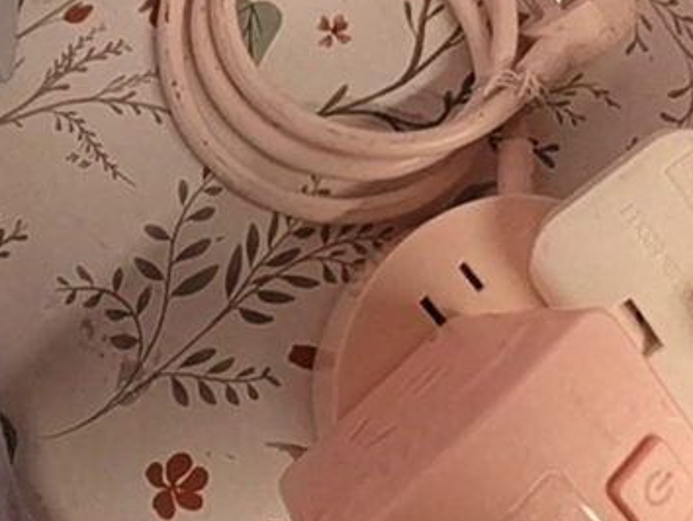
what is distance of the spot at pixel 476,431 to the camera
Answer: 9.1 centimetres
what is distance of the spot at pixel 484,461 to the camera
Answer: 9.0 centimetres
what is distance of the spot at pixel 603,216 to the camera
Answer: 14.1 centimetres
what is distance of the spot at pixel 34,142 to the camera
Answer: 16.4 centimetres
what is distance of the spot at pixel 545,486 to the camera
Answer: 9.1 centimetres
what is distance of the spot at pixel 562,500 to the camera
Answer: 9.1 centimetres
